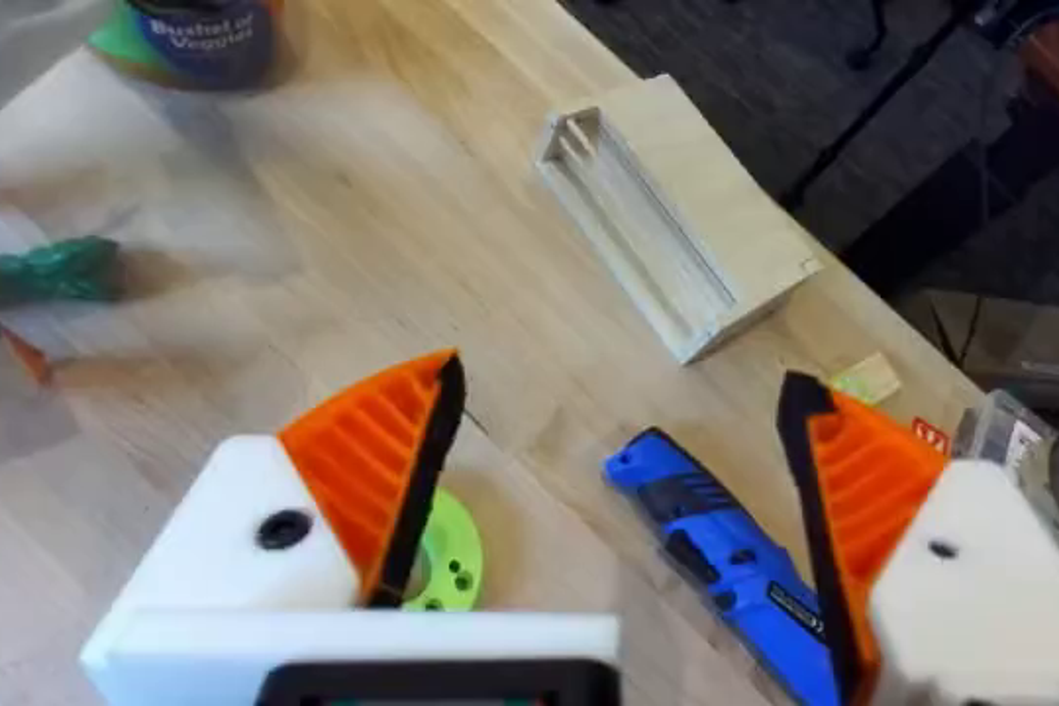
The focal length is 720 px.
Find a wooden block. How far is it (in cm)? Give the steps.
Location: (705, 252)
Edge pixels: (602, 258), (734, 158)
Size in pixels = sqrt((734 - 602)^2 + (258 - 158)^2) = 166 px
Actual size: about 11.8 cm
Distance from the camera = focal length * actual size / size in pixels = 720 * 11.8 / 166 = 51.2 cm
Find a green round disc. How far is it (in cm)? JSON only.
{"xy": [452, 538], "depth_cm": 36.2}
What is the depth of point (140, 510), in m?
0.336
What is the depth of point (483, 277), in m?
0.457
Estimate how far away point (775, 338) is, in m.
0.522
